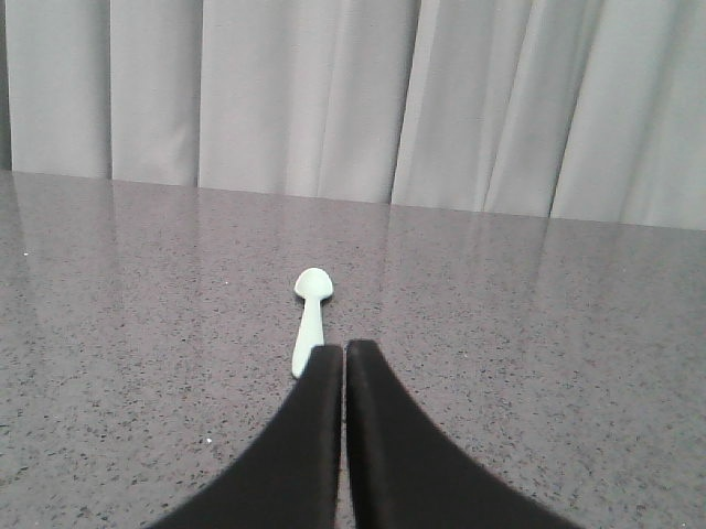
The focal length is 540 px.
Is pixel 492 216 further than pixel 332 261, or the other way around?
pixel 492 216

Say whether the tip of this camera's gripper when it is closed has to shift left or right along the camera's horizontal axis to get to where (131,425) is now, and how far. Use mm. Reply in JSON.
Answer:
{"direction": "left", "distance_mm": 111}

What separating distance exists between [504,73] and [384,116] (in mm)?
166

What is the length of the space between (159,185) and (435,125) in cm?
38.4

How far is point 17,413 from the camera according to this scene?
11.68 inches

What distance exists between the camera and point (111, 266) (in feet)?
1.612

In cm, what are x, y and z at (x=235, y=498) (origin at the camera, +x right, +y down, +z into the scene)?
(-1.2, 3.0, 6.5)

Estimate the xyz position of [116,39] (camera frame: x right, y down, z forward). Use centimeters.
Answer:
(-28.3, -25.7, 70.3)

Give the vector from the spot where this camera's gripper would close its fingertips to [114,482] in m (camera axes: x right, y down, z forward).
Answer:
(-0.105, 0.082, 0.137)

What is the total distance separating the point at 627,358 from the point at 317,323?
232 millimetres

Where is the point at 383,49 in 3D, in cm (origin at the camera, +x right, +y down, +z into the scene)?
(5.6, -25.0, 71.5)

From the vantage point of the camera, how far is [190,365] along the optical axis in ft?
1.158

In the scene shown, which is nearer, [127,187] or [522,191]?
[127,187]

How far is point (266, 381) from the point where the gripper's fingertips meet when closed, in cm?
23.4

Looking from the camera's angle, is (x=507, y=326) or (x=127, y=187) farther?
(x=127, y=187)

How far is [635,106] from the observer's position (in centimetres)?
72.7

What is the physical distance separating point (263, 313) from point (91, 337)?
4.77 inches

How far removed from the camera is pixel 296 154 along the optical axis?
771mm

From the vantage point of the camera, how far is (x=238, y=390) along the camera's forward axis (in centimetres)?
33.2

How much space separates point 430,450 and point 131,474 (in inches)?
9.12

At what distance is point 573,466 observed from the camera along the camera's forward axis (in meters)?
0.295

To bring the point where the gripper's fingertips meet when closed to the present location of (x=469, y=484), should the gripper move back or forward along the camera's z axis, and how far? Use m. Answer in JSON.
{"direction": "back", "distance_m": 0.052}

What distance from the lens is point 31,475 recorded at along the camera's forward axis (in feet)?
0.845

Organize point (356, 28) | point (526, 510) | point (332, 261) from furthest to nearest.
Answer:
1. point (356, 28)
2. point (332, 261)
3. point (526, 510)

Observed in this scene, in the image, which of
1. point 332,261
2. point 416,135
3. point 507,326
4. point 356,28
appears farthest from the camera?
point 416,135

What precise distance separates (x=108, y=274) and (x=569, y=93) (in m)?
0.615

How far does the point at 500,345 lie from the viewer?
41.4 cm
